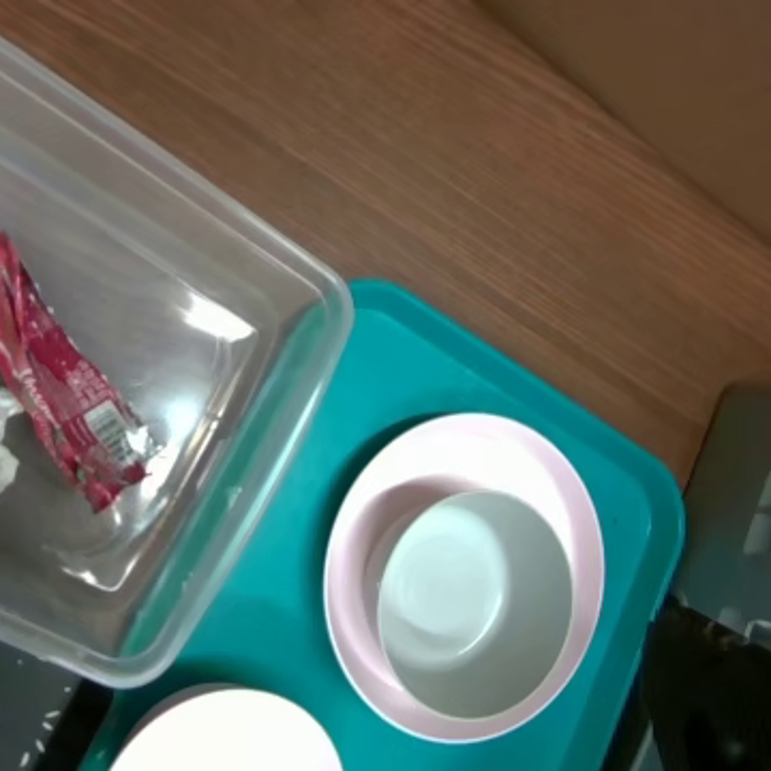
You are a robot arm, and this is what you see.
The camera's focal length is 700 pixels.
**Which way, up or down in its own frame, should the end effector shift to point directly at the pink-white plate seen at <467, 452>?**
For pointing at the pink-white plate seen at <467, 452>, the required vertical shift in the gripper's own frame is down.

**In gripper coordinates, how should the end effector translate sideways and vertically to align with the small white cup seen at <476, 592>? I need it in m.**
Aligning the claw with the small white cup seen at <476, 592> in the end effector's frame takes 0.097 m to the right and 0.224 m down.

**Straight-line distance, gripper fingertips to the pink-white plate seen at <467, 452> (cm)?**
The gap from the gripper tips to the pink-white plate seen at <467, 452> is around 33.3 cm.

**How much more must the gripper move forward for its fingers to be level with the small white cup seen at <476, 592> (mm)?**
Moving straight along its axis, the tool tip reaches the level of the small white cup seen at <476, 592> after 253 mm.

